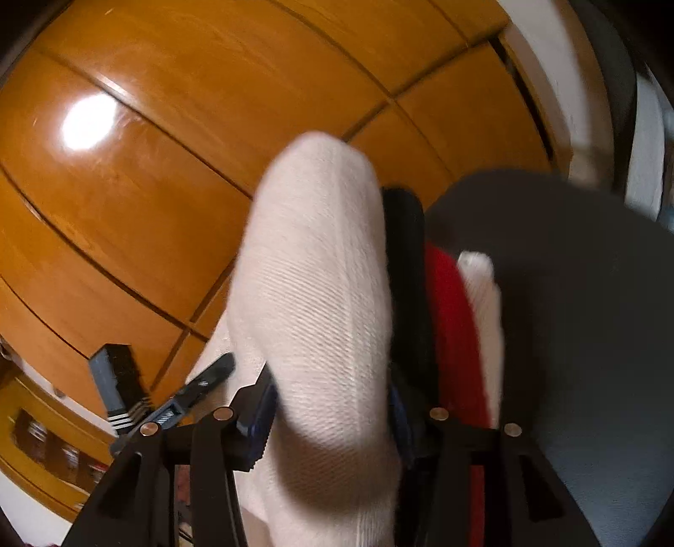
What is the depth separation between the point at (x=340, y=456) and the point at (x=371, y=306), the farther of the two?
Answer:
My estimate is 2.3 centimetres.
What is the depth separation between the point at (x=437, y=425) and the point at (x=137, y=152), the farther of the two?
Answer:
My estimate is 29.2 centimetres.
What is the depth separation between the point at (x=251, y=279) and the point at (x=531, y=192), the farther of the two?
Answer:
My estimate is 13.1 centimetres.
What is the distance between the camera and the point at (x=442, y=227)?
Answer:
Approximately 36.1 centimetres.
